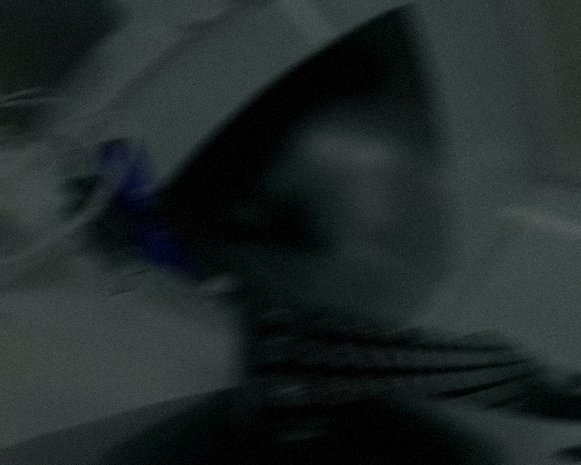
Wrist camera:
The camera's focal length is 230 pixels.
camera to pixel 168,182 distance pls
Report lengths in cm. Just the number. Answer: 16.6
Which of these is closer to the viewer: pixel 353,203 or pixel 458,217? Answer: pixel 353,203
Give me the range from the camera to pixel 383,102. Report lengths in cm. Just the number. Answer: 24.8
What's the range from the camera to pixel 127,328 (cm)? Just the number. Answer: 18.6
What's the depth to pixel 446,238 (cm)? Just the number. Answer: 46.5
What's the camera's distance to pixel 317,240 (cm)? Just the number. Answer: 26.3
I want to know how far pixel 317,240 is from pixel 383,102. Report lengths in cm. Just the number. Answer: 17.9
